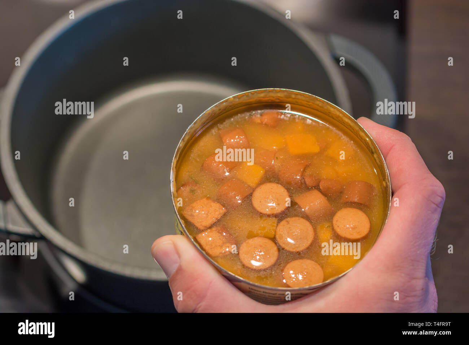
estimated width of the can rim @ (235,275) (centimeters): 9.5
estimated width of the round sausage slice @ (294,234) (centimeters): 1.7
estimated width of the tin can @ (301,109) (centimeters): 10.0
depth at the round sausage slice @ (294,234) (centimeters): 28.4
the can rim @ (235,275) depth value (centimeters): 26.6
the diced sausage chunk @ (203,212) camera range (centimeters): 28.7
